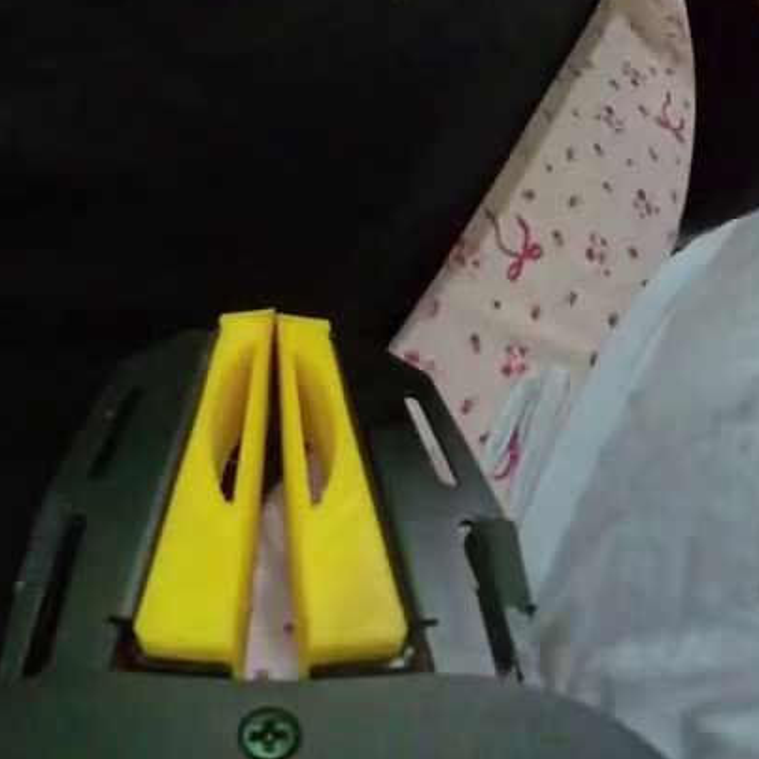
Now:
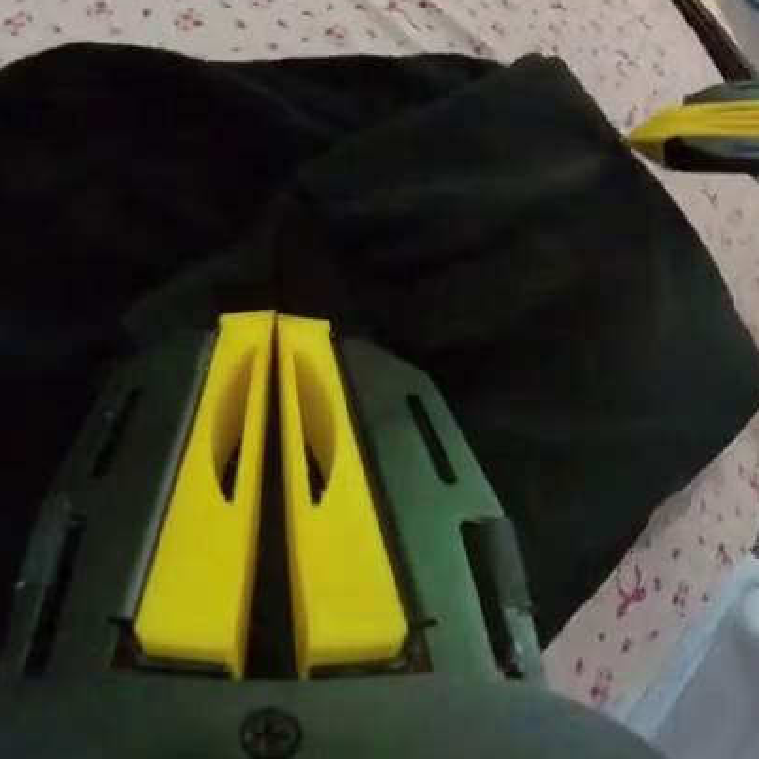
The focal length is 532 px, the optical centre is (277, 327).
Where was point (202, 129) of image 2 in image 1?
out of view
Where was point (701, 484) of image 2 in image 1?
[586, 120]
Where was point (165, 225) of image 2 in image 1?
out of view
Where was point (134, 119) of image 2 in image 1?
out of view
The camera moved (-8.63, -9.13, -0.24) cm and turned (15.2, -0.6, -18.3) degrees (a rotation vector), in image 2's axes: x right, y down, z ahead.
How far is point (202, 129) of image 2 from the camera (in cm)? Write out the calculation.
Match in image 1: out of view, so can't triangulate
Depth ≈ 24.3 cm
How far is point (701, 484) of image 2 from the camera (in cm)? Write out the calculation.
Match in image 1: (586, 120)
Lens distortion: too large to triangulate
Depth ≈ 28.4 cm
